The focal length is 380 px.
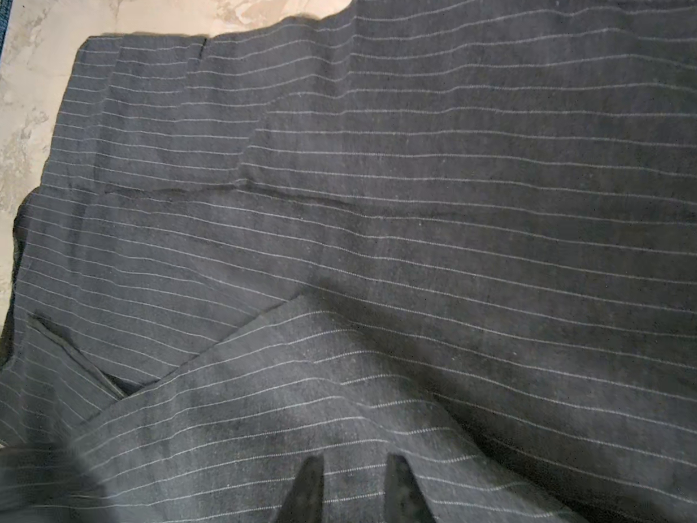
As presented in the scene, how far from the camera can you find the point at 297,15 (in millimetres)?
277

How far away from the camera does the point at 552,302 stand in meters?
0.18

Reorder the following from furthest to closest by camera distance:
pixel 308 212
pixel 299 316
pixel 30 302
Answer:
1. pixel 30 302
2. pixel 308 212
3. pixel 299 316

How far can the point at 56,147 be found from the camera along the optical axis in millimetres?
411

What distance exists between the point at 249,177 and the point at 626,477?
0.853 ft

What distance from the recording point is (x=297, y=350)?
0.700 ft

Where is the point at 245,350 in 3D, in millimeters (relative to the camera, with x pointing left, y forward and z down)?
(63, 235, 51)

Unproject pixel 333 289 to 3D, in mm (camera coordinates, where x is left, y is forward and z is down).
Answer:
(8, 219, 15)

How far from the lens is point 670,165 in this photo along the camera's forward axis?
16.5 cm

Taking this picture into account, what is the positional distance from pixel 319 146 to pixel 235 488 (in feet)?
0.66

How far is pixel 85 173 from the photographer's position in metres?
0.38

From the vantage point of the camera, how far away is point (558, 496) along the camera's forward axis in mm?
155

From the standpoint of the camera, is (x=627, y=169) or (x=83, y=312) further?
(x=83, y=312)

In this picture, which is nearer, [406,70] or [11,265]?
[406,70]

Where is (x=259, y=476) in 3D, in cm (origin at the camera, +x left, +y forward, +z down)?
(5.0, 21.2, 11.3)

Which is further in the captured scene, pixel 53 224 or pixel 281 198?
pixel 53 224

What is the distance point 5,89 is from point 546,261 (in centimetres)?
65.0

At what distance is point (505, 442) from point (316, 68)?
23.8cm

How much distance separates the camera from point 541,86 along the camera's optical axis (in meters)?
0.19

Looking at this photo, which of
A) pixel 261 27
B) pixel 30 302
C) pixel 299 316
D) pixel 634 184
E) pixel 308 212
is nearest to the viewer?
pixel 634 184

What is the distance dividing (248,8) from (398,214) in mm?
208

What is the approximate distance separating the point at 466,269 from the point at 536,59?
107 millimetres

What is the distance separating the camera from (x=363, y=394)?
0.18 m
